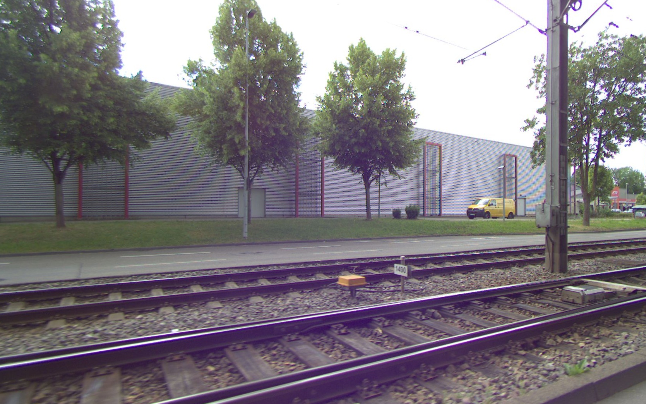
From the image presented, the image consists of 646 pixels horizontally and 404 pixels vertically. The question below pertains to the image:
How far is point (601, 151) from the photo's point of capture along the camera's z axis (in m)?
28.2

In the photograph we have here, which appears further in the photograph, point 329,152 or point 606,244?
point 329,152

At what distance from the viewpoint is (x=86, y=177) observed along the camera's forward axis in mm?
24392

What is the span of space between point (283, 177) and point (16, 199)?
17182mm

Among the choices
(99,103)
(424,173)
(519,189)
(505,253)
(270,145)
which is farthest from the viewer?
(519,189)

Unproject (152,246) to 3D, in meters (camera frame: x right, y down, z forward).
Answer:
(-7.33, 1.84, 16.64)

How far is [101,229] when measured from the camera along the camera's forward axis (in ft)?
58.8

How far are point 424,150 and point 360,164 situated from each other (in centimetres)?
1557

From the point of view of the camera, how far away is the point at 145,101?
19085mm

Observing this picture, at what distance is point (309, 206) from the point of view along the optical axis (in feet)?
108

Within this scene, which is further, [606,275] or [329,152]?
[329,152]

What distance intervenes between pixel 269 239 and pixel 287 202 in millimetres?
12656

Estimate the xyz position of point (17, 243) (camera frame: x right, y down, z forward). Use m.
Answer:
(-11.91, 1.54, 15.26)

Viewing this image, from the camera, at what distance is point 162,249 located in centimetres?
1478

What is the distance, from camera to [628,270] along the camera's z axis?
825cm

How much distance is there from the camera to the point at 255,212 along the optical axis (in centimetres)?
3051

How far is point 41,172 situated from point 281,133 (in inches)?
574

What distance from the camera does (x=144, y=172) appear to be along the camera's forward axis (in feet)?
85.8

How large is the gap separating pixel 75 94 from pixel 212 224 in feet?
27.7

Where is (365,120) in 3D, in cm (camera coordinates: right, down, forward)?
(278, -509, 2464)

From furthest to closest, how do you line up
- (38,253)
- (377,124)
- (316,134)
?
(316,134) → (377,124) → (38,253)

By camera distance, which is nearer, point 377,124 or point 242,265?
point 242,265

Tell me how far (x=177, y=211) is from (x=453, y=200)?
97.9 ft
